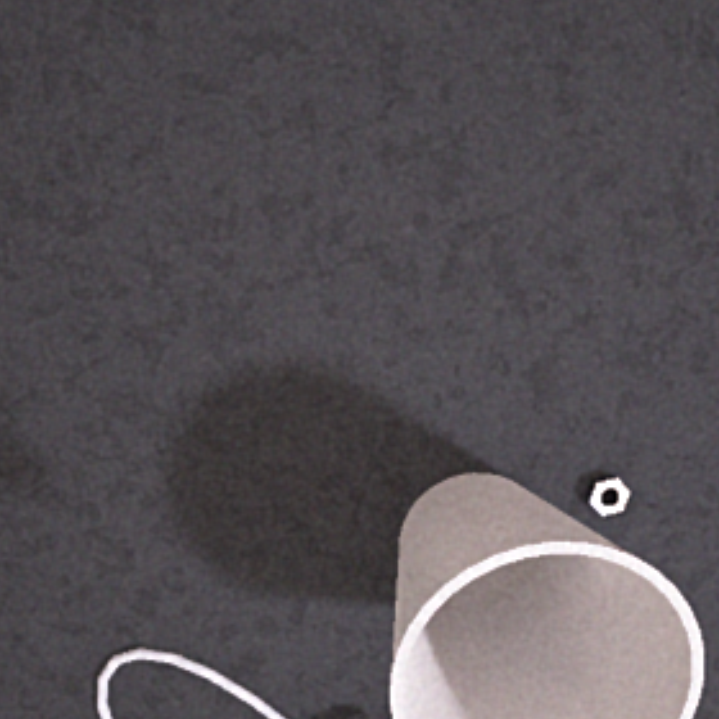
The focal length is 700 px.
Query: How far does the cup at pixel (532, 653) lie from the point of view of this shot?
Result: 23.5 cm from the camera.
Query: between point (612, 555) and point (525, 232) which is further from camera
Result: Point (525, 232) sits farther back.
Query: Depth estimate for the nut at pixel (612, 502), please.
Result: That's 26.2 cm.
